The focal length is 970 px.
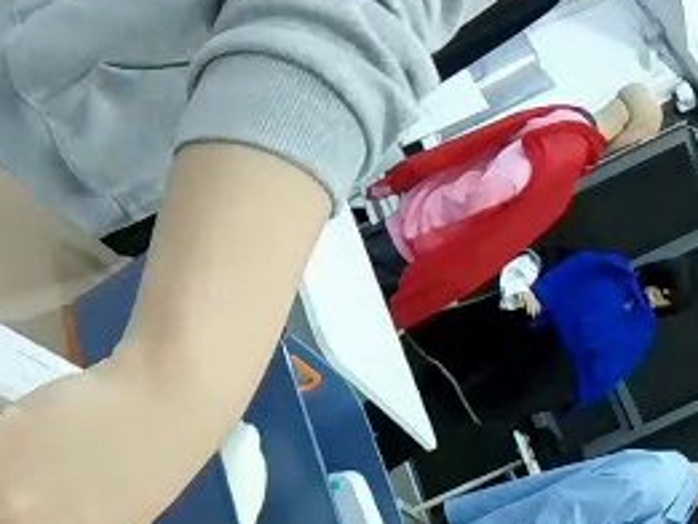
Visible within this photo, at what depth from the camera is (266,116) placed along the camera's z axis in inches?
17.91

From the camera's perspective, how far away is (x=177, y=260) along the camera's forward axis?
1.427ft

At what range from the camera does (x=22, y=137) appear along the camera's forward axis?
773 millimetres

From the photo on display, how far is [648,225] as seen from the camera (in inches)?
207.53

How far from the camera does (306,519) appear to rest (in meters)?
0.76

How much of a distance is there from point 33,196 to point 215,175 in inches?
13.22

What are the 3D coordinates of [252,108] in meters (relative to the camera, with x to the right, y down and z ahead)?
(-0.045, -0.073, 0.456)

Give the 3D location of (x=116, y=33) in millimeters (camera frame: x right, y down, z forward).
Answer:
(-175, -177, 716)

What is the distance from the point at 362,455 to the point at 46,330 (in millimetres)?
417

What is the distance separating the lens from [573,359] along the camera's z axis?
2.94 meters

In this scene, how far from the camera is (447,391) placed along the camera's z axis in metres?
3.16

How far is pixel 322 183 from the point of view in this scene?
46.7 centimetres

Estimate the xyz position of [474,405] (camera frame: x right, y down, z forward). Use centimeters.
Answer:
(40.8, 45.6, 308.9)

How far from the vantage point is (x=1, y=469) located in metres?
0.38
